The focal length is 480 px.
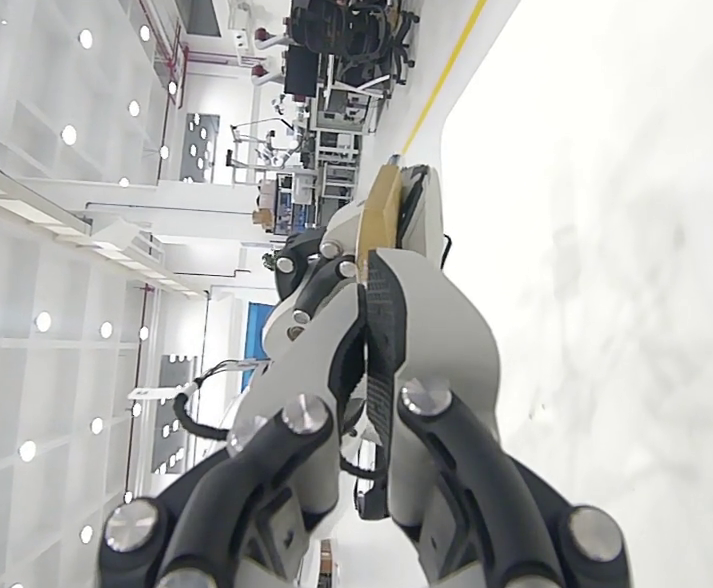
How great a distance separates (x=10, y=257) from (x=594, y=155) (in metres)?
5.55

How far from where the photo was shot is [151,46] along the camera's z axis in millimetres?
6828

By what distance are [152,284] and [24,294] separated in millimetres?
2222

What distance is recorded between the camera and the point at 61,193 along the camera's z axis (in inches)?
197.41

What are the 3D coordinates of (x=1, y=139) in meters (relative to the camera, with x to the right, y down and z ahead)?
(-3.339, -1.472, 4.244)

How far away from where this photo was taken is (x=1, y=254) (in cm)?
441.7

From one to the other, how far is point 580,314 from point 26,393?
5773 mm

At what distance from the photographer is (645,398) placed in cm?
25.5

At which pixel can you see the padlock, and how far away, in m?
[381, 208], 0.173 m

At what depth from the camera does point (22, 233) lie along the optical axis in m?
4.70

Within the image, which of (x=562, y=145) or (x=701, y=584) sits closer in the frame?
(x=701, y=584)

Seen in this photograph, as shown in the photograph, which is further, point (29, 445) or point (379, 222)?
point (29, 445)

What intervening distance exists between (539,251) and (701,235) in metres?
0.15

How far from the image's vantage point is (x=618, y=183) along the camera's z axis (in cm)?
27.7

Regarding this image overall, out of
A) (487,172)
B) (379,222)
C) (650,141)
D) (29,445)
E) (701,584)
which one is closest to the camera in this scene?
(379,222)

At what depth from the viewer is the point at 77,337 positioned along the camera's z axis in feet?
18.51

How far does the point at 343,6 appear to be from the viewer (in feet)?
14.08

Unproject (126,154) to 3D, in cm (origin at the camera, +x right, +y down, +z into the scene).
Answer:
(-319.8, -199.4, 652.0)
